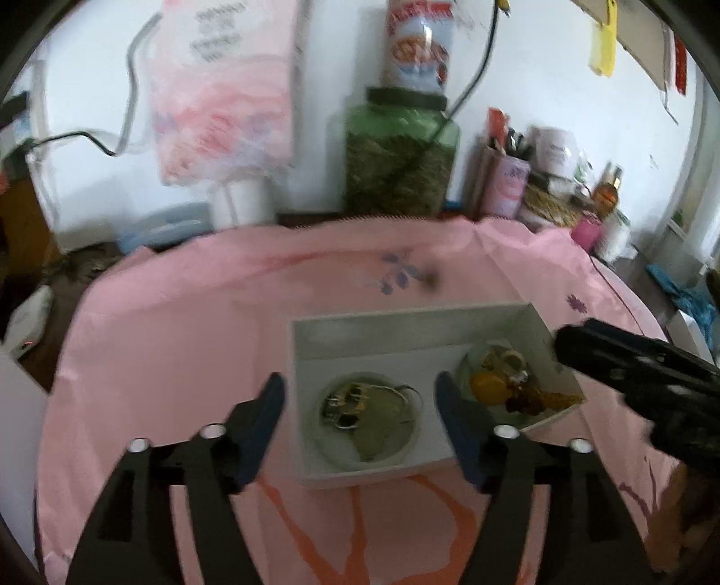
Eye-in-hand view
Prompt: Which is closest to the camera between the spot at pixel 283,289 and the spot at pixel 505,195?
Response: The spot at pixel 283,289.

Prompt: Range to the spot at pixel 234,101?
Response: 159 mm.

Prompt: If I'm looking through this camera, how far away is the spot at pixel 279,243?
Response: 235 mm.

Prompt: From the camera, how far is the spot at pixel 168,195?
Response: 291 mm.

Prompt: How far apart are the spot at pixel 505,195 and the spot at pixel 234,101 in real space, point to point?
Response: 321 mm.

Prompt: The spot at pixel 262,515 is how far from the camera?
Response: 118 mm.

